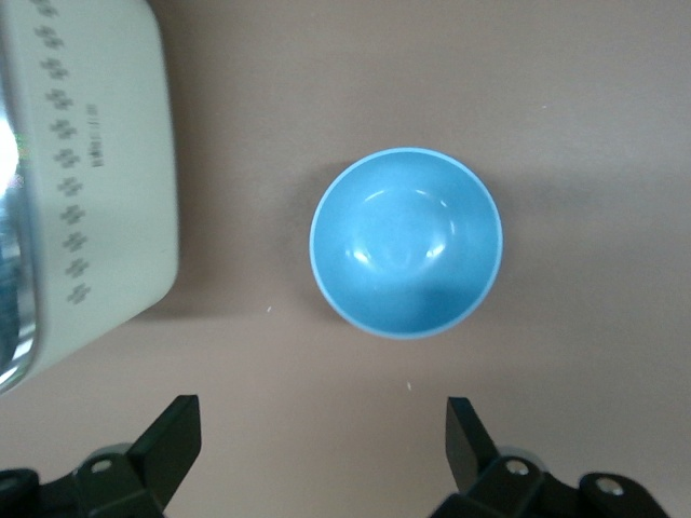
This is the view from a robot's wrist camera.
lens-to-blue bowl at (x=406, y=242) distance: 32.8 cm
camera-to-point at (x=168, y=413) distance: 13.5 cm
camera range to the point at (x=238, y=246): 34.1 cm
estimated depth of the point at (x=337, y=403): 36.7 cm
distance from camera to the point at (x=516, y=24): 30.8 cm
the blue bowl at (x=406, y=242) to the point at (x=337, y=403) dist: 15.4 cm
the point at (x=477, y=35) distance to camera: 31.0 cm
